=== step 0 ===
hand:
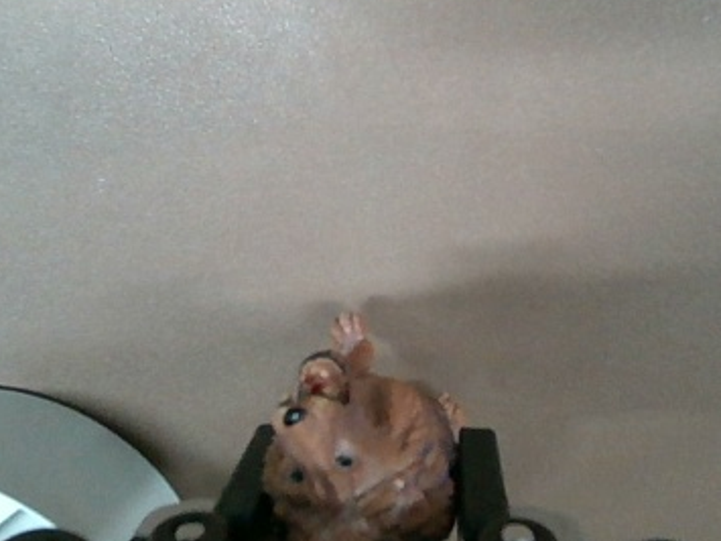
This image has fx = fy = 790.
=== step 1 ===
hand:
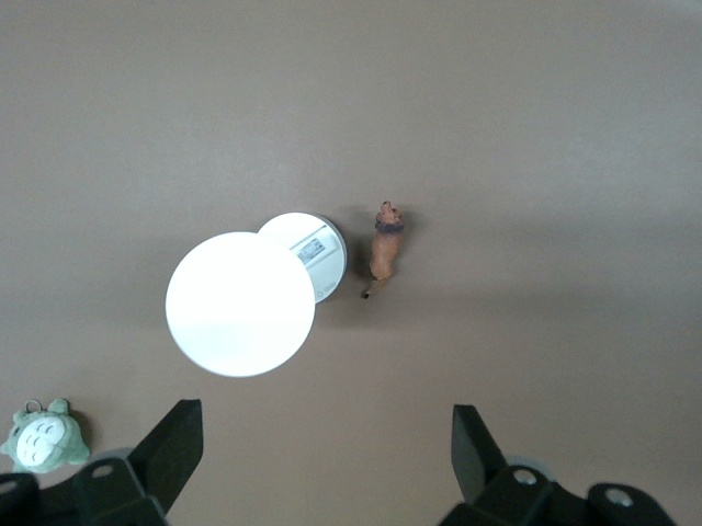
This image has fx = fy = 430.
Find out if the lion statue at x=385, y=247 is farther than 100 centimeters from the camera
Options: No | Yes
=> No
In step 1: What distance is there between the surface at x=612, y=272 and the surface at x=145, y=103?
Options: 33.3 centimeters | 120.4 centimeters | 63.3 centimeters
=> 63.3 centimeters
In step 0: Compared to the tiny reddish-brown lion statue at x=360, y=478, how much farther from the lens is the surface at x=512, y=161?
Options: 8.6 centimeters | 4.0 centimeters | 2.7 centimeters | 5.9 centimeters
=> 5.9 centimeters
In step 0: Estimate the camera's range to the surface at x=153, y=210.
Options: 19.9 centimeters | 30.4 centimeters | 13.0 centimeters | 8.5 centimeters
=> 19.9 centimeters
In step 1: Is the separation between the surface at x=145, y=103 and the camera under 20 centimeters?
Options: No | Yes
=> No
